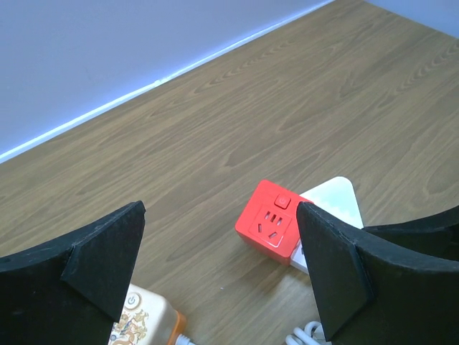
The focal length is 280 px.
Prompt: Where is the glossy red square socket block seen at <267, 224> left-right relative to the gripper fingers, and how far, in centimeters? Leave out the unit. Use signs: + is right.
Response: +4.0

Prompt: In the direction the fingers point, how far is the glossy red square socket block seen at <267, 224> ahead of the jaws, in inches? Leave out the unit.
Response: 2.1

